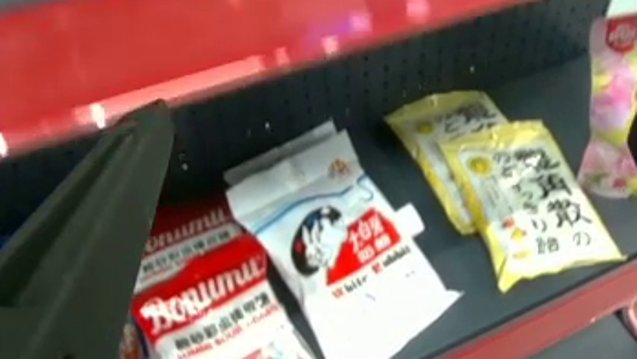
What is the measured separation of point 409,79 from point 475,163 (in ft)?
0.449

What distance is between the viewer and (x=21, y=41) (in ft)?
0.612

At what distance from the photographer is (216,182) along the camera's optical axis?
688 mm

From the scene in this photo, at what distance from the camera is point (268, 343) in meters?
0.526

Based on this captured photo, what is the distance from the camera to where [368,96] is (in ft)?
2.300

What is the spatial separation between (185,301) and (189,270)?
0.035 m

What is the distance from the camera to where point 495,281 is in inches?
22.82

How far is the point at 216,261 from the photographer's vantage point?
567mm

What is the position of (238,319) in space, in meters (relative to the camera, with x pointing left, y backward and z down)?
(0.068, -0.531, 0.121)

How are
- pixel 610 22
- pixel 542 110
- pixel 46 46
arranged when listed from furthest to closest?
pixel 542 110, pixel 610 22, pixel 46 46

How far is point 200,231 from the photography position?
0.611 metres

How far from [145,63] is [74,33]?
2.3 centimetres

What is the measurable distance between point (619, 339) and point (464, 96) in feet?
1.689

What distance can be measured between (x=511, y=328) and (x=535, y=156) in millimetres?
197

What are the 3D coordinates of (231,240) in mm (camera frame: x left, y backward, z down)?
(83, -590, 59)

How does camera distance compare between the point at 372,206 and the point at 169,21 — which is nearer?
the point at 169,21

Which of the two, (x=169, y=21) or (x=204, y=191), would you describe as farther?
(x=204, y=191)

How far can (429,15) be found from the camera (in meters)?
0.224

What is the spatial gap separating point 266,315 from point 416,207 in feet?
0.680

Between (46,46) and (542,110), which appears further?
(542,110)

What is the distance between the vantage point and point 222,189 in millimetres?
677

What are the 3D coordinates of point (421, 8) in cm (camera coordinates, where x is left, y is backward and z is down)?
(-3.9, -22.2, -6.5)

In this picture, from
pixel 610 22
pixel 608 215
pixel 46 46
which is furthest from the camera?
pixel 608 215
